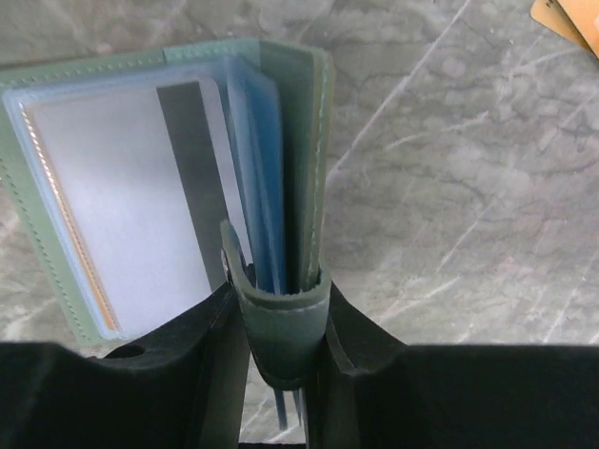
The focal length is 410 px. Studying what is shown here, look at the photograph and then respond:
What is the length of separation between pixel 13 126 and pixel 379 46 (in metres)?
0.125

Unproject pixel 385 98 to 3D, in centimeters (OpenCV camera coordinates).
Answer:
(3.2, -4.8, 15.7)

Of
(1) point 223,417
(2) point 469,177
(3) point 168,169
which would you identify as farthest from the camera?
(2) point 469,177

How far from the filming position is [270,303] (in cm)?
8.2

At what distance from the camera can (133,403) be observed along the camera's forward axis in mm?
48

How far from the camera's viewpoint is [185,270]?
0.167 m

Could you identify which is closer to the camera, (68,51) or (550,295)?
(68,51)

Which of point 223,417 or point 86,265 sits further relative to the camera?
point 86,265

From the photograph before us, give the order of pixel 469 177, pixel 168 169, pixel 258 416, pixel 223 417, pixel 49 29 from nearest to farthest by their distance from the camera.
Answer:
pixel 223 417 < pixel 49 29 < pixel 168 169 < pixel 469 177 < pixel 258 416

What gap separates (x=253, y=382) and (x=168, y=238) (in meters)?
0.090

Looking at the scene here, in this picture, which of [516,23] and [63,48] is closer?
[63,48]

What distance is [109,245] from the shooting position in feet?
0.506

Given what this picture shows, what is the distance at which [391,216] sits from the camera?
0.592ft

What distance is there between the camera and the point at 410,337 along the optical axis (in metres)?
0.216

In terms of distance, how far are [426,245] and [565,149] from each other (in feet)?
0.252

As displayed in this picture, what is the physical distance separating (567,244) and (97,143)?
8.87 inches

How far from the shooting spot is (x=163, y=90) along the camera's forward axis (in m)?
0.136

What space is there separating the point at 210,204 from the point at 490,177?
0.123 meters

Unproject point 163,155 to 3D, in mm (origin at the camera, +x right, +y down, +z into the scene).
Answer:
(-48, -24, 145)

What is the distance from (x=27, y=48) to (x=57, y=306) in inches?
3.71

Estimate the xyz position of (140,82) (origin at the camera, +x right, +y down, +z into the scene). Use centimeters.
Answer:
(-5.2, -4.6, 13.3)

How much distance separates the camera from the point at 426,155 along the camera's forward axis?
0.172m

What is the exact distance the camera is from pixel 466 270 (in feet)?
0.674
